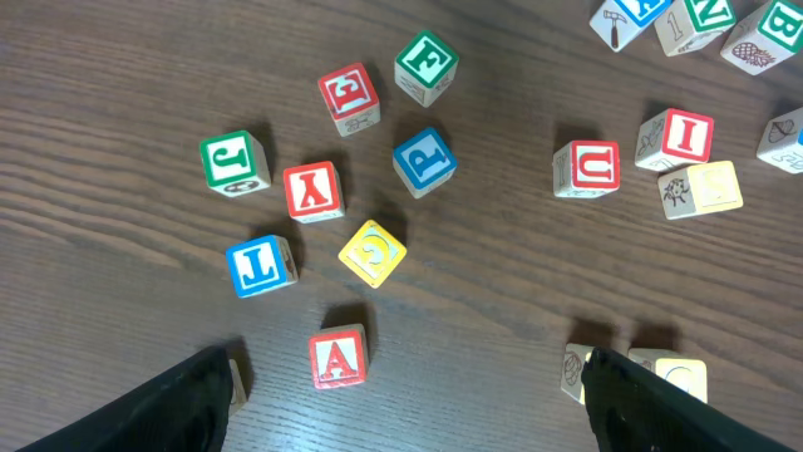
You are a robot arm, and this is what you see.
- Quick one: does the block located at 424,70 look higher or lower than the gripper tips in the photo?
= higher
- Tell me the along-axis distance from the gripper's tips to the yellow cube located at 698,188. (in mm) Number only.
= 163
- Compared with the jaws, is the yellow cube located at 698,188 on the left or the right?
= right
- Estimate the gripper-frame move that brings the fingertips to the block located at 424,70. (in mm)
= right by 13 / up by 48 / forward by 199
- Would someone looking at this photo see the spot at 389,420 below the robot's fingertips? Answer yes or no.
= yes
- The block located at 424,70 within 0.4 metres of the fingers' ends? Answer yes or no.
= yes
